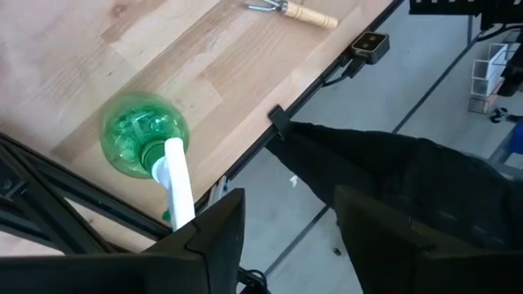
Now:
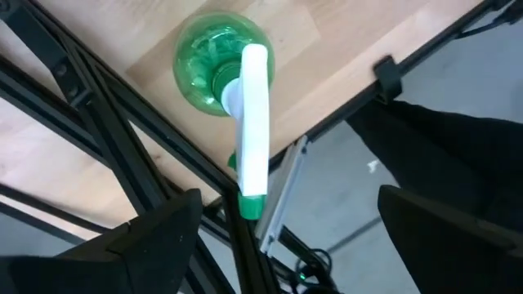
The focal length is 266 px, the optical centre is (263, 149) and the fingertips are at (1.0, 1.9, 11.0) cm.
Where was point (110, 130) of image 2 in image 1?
[51, 212]
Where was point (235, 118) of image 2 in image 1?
[165, 187]
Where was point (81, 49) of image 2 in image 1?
[4, 141]
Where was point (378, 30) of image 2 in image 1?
[266, 89]
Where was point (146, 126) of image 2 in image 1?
[77, 196]
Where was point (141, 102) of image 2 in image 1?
[71, 176]
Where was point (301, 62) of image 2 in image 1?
[210, 120]
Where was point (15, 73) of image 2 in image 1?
out of view
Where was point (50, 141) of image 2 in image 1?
out of view
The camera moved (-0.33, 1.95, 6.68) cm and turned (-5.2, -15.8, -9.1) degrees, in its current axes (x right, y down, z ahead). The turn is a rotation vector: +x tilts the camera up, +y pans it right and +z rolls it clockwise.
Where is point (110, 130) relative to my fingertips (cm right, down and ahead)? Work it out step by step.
Match in image 1: (51, 212)
Lens distortion: small
With the camera's turn undone = (51, 212) rotated by (5.2, 15.8, 9.1) degrees = (149, 156)
Parallax in x = 149 - 110 = 39 px
Pixels from centre = 149 - 263 = -114 px
Depth = (focal length × move right - pixels from centre × move ahead) / parallax = (266 × (-0.33) - (-114) × 6.68) / 39 = (-87.78 - (-761.52)) / 39 = 673.74 / 39 = 17.3 cm
Right of the camera ≈ -10.1 cm
Down from the camera ≈ -1.3 cm
From the fingertips = (right, down, depth) - fingertips = (-10.1, -1.3, 17.3) - (1.0, 1.9, 11.0) = (-11.1, -3.2, 6.3) cm
Would closing now pinch that exact spot? no
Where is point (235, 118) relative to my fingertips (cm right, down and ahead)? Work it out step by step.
Match in image 1: (165, 187)
Lens distortion: small
With the camera's turn undone = (165, 187) rotated by (5.2, 15.8, 9.1) degrees = (240, 152)
Parallax in y = 152 - 118 = 34 px
Pixels from centre = 152 - 149 = 3 px
Depth = (focal length × move down - pixels from centre × move ahead) / parallax = (266 × 1.95 - 3 × 6.68) / 34 = (518.7 - 20.04) / 34 = 498.66 / 34 = 14.7 cm
Right of the camera = (x - centre x) × depth / focal length = (235 - 263) × 14.7 / 266 = -1.5 cm
Down from the camera = (y - centre y) × depth / focal length = (118 - 149) × 14.7 / 266 = -1.7 cm
From the fingertips = (right, down, depth) - fingertips = (-1.5, -1.7, 14.7) - (1.0, 1.9, 11.0) = (-2.5, -3.6, 3.7) cm
Would closing now pinch that exact spot? no
